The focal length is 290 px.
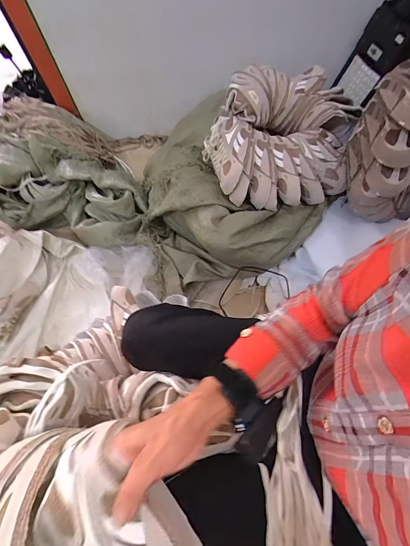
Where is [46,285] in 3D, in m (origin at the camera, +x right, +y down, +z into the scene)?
(-0.551, 0.044, 1.002)

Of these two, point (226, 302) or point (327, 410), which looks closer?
point (327, 410)

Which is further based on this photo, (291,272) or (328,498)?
(291,272)

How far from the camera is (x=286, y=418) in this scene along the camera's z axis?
1.346 ft

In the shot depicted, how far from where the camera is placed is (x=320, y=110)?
0.894 meters

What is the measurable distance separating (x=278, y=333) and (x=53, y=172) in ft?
3.471

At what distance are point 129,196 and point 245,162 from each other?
0.417 m

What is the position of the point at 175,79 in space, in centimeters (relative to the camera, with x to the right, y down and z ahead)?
(-11.3, -73.9, 109.8)

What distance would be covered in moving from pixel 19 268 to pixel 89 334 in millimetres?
559

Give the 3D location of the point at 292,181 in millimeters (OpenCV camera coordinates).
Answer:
(249, -261, 815)

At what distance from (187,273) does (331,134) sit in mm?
631

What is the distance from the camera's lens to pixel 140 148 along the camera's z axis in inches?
53.27

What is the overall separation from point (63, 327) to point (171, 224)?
1.573 feet

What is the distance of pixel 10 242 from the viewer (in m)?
1.016

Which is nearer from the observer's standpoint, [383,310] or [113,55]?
[383,310]

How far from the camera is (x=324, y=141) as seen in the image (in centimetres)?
89.0

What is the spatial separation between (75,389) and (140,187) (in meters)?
0.877

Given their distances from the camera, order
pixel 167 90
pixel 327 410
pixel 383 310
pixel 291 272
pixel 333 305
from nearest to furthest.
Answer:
pixel 383 310
pixel 327 410
pixel 333 305
pixel 291 272
pixel 167 90

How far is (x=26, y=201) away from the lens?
1048mm

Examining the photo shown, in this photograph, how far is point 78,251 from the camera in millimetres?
1021

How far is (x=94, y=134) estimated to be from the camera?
1.216m

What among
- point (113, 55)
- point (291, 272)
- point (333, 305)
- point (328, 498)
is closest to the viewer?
point (333, 305)

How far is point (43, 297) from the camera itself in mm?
965
